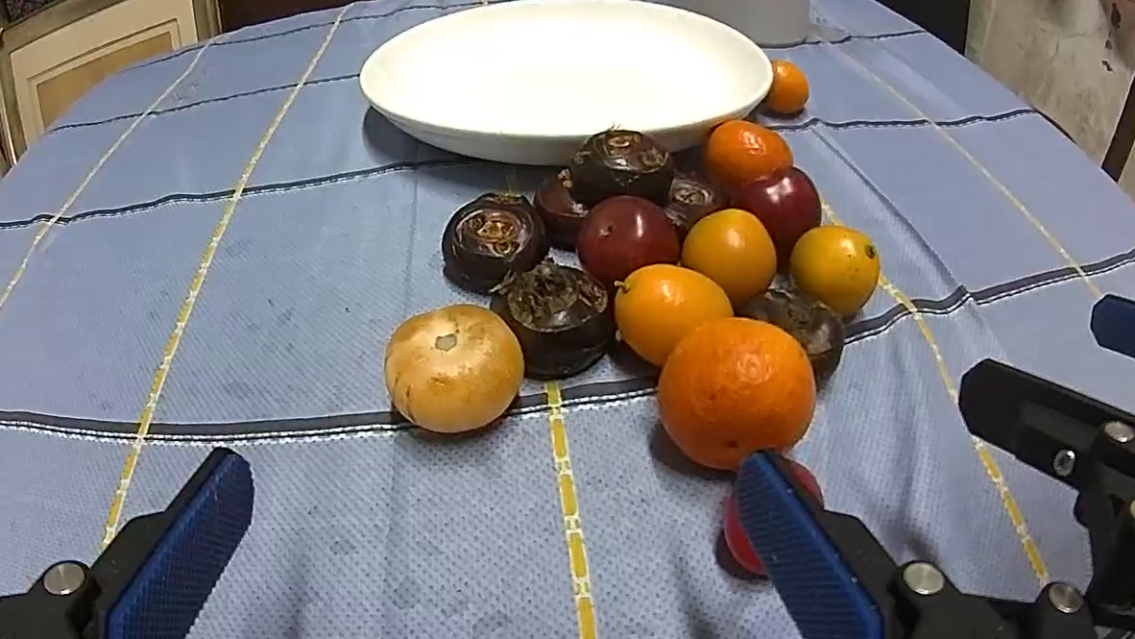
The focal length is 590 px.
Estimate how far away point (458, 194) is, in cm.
29.4
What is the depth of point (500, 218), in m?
0.236
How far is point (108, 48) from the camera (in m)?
1.012
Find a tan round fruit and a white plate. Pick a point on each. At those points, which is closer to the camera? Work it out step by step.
Tan round fruit: at (451, 361), depth ≈ 17.4 cm
White plate: at (510, 84), depth ≈ 38.2 cm
Compare the depths: 17.4 < 38.2
Answer: tan round fruit
